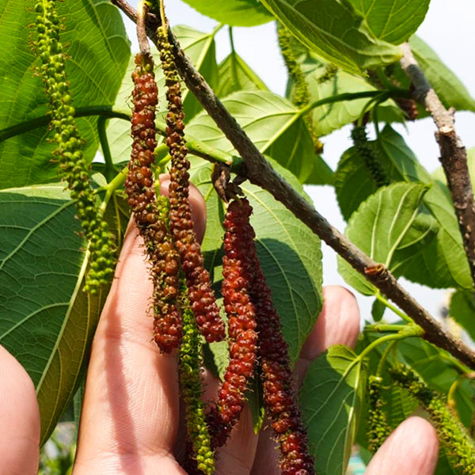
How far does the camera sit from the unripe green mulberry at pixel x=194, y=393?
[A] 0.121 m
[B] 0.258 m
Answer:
B
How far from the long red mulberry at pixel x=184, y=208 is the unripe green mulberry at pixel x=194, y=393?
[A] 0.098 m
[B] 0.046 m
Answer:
B
